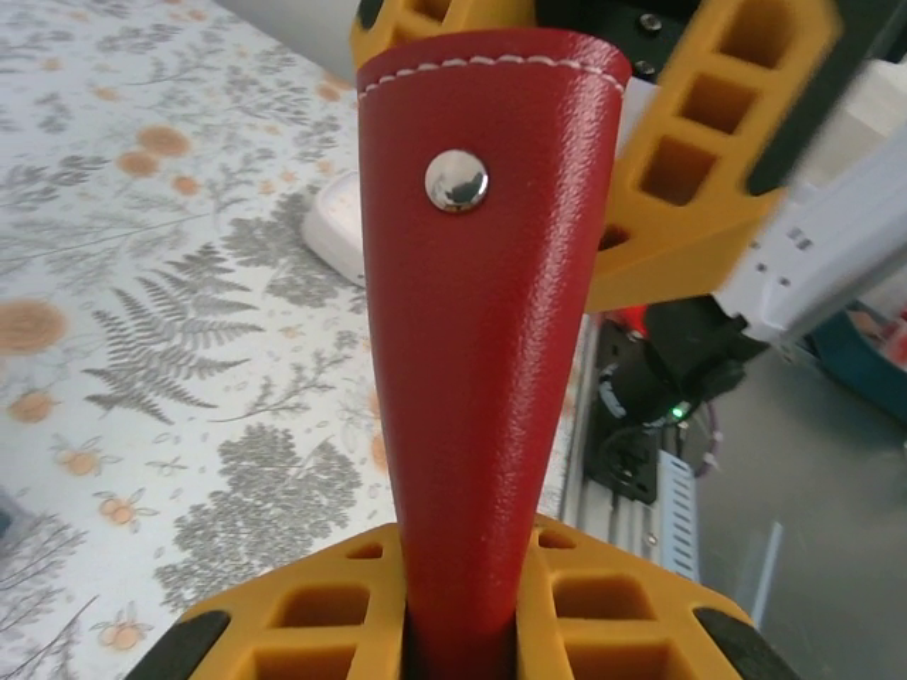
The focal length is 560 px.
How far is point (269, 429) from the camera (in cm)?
36.1
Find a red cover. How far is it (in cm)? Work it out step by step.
Position in the image: (476, 293)
Edge pixels: (406, 569), (501, 32)
Apparent size = sqrt((501 - 406)^2 + (569 - 32)^2) = 545 px
Actual size: about 6.1 cm
Depth = focal length * actual size / apparent size = 560 * 6.1 / 545 = 6.3 cm
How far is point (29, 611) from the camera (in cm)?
25.6
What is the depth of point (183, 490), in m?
0.316
